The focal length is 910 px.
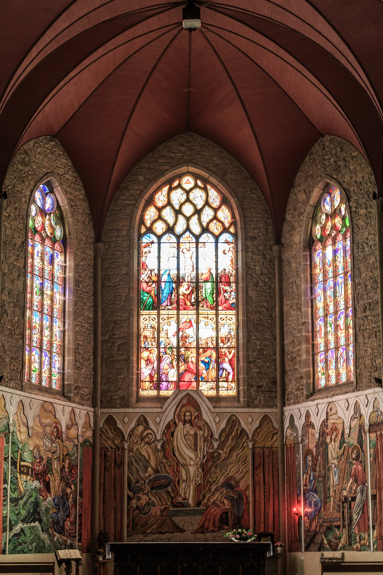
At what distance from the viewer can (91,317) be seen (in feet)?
65.5

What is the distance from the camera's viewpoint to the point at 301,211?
20125 millimetres

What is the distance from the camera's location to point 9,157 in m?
17.2

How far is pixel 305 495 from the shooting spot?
60.5 feet

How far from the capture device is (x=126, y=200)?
68.3 ft

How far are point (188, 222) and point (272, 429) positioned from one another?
5165 millimetres

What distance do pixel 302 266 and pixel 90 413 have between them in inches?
218

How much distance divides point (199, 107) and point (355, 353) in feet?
21.9

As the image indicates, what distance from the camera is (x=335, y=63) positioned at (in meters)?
17.0

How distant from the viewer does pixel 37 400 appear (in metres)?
17.7

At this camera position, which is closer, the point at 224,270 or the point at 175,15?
the point at 175,15

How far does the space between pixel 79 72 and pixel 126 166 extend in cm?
338

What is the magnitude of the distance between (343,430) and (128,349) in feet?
16.8

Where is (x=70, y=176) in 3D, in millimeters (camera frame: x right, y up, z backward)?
(-2674, 2459, -20109)

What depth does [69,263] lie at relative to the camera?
64.8 ft

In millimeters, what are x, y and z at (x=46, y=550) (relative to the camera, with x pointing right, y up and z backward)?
(-2768, -5000, -17359)

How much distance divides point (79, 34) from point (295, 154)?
5937 mm

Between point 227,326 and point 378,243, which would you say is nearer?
point 378,243

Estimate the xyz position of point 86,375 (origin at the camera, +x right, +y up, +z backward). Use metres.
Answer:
(-2.24, -1.89, -19.52)

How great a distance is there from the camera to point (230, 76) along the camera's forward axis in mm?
19172
